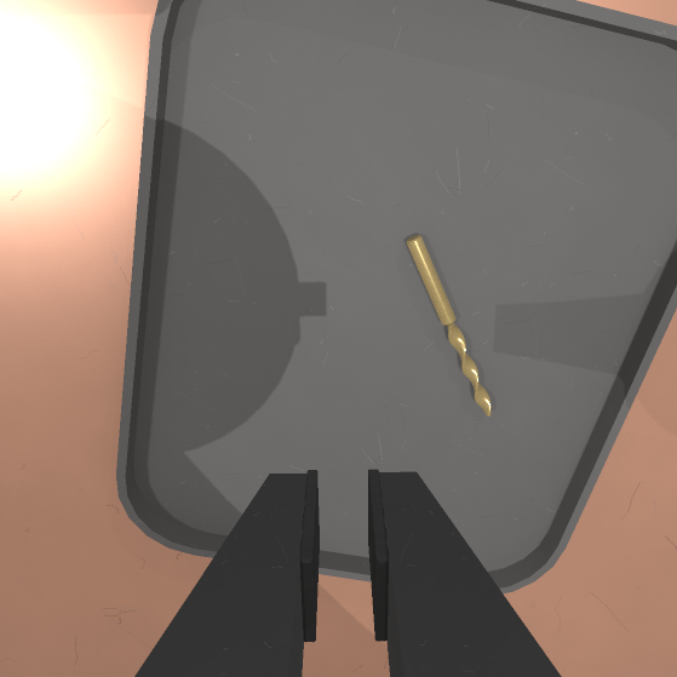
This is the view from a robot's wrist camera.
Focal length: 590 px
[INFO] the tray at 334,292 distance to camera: 21 cm
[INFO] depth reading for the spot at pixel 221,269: 20 cm
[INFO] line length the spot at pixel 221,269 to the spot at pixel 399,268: 6 cm
